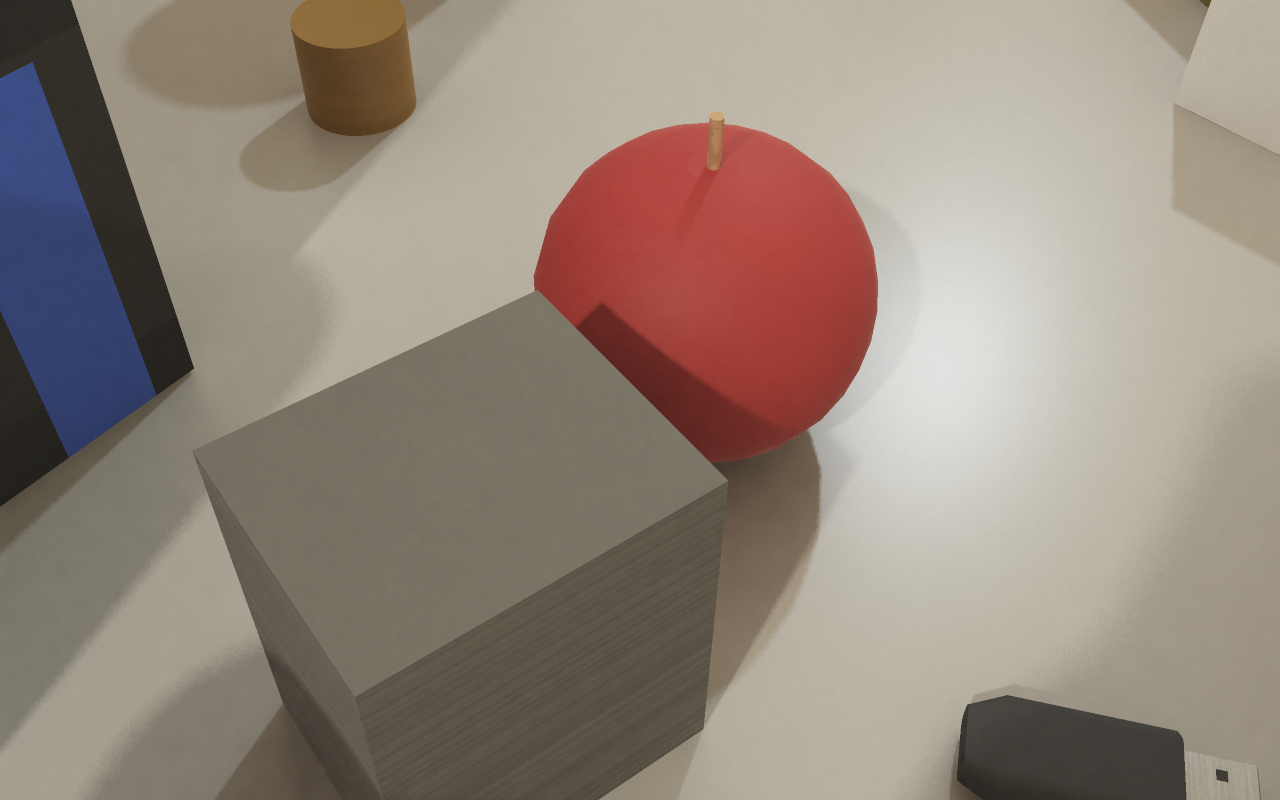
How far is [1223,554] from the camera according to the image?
24.3 centimetres

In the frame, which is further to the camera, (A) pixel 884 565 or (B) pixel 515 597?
(A) pixel 884 565

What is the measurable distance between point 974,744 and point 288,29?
0.265 metres

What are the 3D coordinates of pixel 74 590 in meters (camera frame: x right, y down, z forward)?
(-0.101, 0.034, 0.234)

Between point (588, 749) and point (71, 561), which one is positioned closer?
point (588, 749)

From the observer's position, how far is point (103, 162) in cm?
22.8

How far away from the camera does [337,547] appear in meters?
0.161

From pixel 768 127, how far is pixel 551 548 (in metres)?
0.196

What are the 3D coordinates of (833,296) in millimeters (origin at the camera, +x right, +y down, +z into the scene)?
(33, -18, 222)

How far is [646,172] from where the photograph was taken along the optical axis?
0.225 meters

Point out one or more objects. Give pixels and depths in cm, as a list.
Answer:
- cylinder (354, 64): 31.2 cm

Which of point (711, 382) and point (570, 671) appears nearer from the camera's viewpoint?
point (570, 671)

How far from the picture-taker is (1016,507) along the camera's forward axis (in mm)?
250

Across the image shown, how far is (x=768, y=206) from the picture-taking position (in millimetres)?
220

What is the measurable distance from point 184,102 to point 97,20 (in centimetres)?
5.1

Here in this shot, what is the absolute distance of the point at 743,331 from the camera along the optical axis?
21.6 centimetres

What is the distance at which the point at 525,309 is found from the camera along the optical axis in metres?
0.191

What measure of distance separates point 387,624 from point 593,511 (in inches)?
1.15
